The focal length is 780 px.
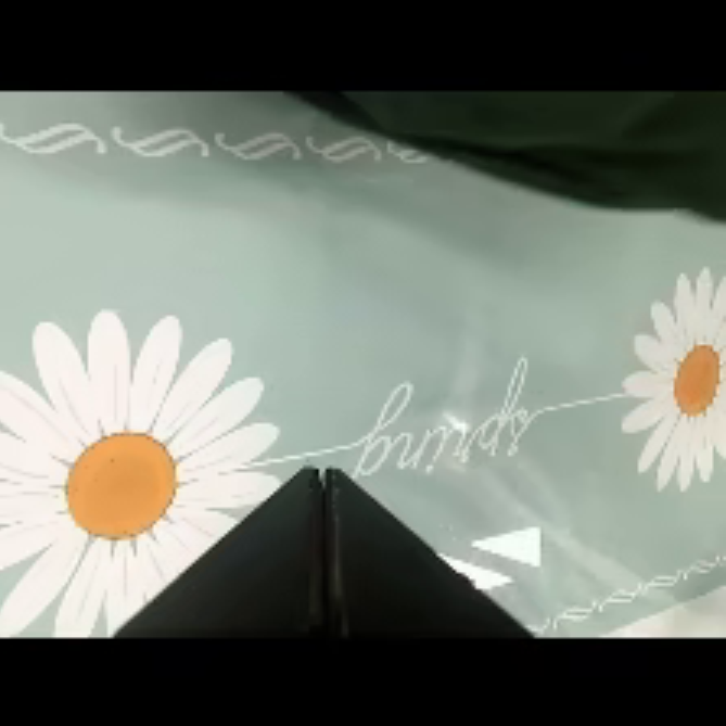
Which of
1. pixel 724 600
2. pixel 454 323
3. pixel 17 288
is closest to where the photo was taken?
pixel 17 288

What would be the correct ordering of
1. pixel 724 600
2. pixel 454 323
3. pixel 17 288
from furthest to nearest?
1. pixel 724 600
2. pixel 454 323
3. pixel 17 288

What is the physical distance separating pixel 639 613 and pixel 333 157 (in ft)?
1.002

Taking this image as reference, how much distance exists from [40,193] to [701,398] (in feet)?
1.145

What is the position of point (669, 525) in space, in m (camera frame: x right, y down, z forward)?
(0.168, 0.090, 0.434)

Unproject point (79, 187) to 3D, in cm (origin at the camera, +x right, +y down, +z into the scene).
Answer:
(-8.8, -5.5, 24.1)

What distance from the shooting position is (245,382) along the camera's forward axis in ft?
0.924

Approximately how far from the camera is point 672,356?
41.0 cm

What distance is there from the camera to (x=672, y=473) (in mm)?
427

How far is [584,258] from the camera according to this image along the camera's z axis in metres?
0.365

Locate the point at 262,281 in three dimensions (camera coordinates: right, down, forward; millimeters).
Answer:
(-36, -29, 279)

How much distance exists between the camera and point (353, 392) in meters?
0.308

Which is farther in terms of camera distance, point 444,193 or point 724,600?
point 724,600

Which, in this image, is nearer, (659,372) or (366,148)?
(366,148)

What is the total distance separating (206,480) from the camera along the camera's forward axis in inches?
10.99

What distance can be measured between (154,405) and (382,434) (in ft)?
0.317

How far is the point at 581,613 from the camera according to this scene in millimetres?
405

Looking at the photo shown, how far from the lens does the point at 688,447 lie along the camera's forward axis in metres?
0.431

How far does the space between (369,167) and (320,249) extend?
3.7 cm

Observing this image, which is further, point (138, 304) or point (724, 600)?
point (724, 600)

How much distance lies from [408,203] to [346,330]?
2.20 inches

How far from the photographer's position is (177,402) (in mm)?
269

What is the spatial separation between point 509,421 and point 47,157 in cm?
22.0
